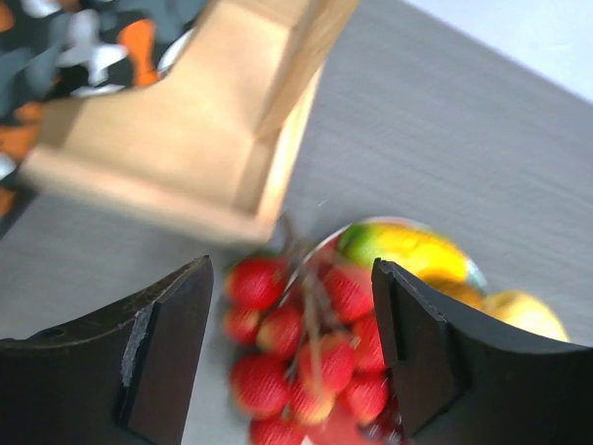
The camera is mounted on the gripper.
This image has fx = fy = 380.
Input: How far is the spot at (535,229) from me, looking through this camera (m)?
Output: Looks like 0.421 m.
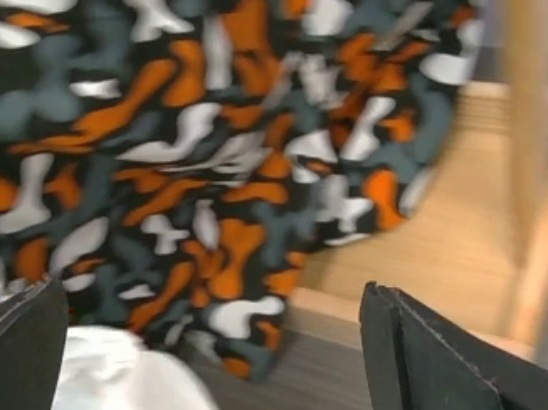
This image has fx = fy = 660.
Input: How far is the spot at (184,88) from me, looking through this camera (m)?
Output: Looks like 0.369 m.
